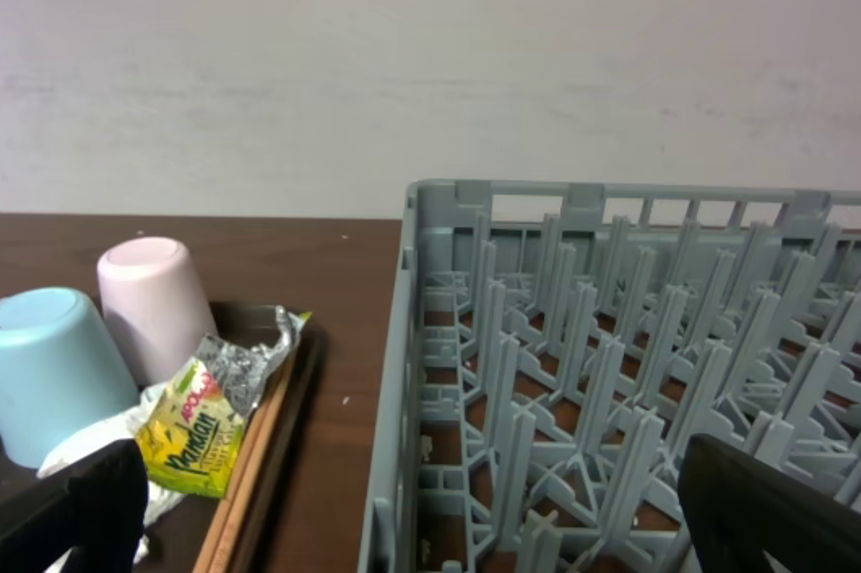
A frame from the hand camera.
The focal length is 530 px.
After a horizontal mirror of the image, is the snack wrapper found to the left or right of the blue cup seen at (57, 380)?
Left
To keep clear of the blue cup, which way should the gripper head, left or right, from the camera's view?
Right
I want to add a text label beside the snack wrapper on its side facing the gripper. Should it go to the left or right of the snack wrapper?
Right
